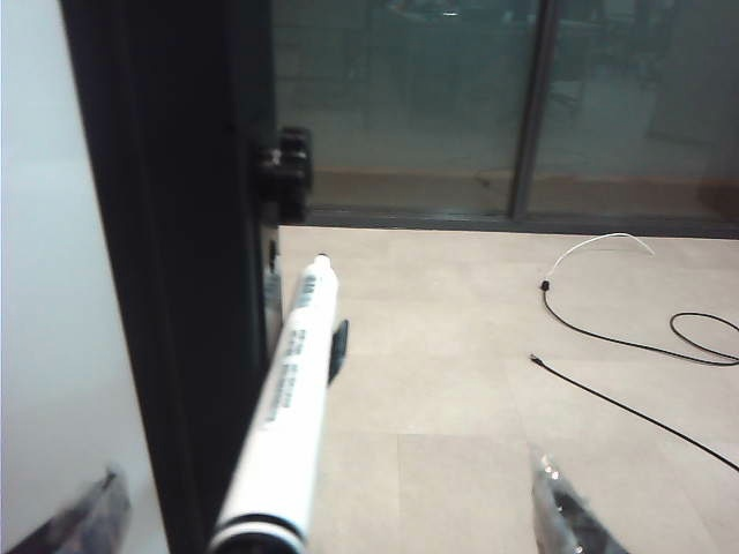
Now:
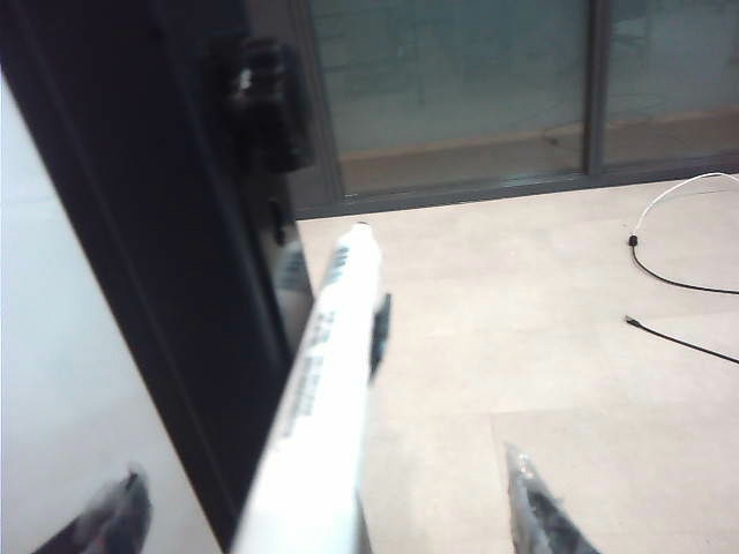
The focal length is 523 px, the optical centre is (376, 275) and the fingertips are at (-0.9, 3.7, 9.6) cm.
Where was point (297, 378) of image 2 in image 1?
[277, 379]
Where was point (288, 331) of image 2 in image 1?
[268, 342]
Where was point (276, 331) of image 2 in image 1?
[261, 341]
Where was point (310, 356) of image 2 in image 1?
[286, 363]
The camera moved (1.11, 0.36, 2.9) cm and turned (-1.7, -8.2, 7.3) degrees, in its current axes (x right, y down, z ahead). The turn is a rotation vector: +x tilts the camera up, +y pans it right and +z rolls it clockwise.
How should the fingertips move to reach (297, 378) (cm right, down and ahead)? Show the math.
Same point in image 1: (277, 379)
Lens distortion: small
Without the rotation = (277, 379) rotated by (1.7, 8.2, -7.3) degrees = (366, 368)
Parallax in x = 366 - 297 = 69 px
Pixels from centre = 366 - 376 = -10 px
Depth = (focal length · move right - pixels from centre · move ahead) / parallax = (523 · 1.11 - (-10) · 2.9) / 69 = (580.53 - (-29)) / 69 = 609.53 / 69 = 8.8 cm
Right of the camera = (x - centre x) · depth / focal length = (297 - 376) · 8.8 / 523 = -1.3 cm
Down from the camera = (y - centre y) · depth / focal length = (378 - 275) · 8.8 / 523 = 1.7 cm
Offset = (right, down, depth) - fingertips = (-1.3, 1.7, 8.8) - (-0.9, 3.7, 9.6) = (-0.4, -2.0, -0.8) cm
Is that point where the fingertips would close? no
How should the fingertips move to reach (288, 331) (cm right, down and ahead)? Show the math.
Same point in image 1: (268, 342)
Lens distortion: small
Without the rotation = (268, 342) rotated by (1.7, 8.2, -7.3) degrees = (353, 333)
Parallax in x = 353 - 288 = 65 px
Pixels from centre = 353 - 376 = -23 px
Depth = (focal length · move right - pixels from centre · move ahead) / parallax = (523 · 1.11 - (-23) · 2.9) / 65 = (580.53 - (-66.7)) / 65 = 647.23 / 65 = 10.0 cm
Right of the camera = (x - centre x) · depth / focal length = (288 - 376) · 10.0 / 523 = -1.7 cm
Down from the camera = (y - centre y) · depth / focal length = (331 - 275) · 10.0 / 523 = 1.1 cm
Offset = (right, down, depth) - fingertips = (-1.7, 1.1, 10.0) - (-0.9, 3.7, 9.6) = (-0.8, -2.6, 0.4) cm
Is that point where the fingertips would close? no
